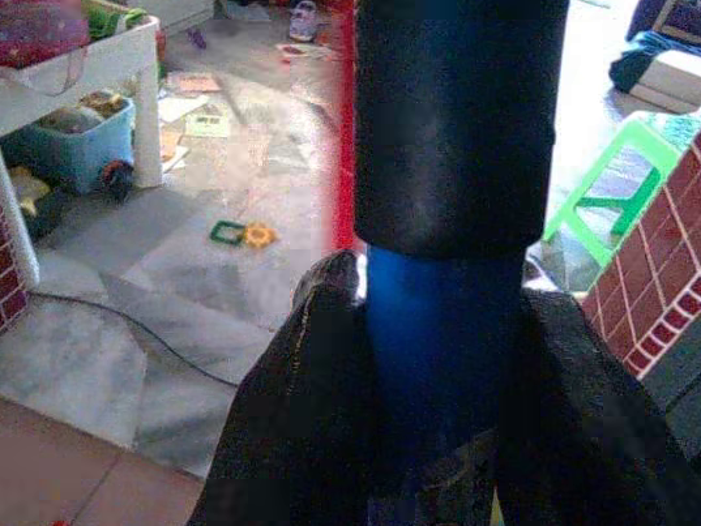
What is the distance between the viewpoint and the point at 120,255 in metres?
1.122

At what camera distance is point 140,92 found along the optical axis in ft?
3.766

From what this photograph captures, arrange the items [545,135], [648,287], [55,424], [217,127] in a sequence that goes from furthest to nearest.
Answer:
[217,127] > [55,424] > [648,287] > [545,135]

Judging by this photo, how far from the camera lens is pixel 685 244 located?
46.3 centimetres

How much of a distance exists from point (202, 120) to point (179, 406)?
3.070 feet

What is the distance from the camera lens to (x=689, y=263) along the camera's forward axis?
450 millimetres

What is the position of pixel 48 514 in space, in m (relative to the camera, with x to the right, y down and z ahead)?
(-0.425, 0.355, 0.778)

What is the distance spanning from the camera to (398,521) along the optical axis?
0.254 feet

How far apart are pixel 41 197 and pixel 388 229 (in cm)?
119.1

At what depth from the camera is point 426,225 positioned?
2.30 inches

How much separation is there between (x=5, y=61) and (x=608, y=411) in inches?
40.61

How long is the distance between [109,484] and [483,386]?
89.8 cm

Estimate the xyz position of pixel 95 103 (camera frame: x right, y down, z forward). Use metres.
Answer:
(-0.595, -0.373, 1.244)

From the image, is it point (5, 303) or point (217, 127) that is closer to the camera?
point (5, 303)

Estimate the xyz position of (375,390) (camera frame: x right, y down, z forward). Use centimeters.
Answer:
(0.3, 1.6, 6.8)

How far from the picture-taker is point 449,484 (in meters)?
0.074

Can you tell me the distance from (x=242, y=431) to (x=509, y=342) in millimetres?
34

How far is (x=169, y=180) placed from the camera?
1328 millimetres

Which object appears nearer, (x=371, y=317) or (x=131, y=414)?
(x=371, y=317)

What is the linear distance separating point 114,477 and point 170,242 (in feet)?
1.674

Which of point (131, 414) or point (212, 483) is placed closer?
point (212, 483)

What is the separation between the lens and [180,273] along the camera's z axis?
1.114 metres

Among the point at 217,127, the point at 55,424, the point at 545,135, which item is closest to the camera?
the point at 545,135
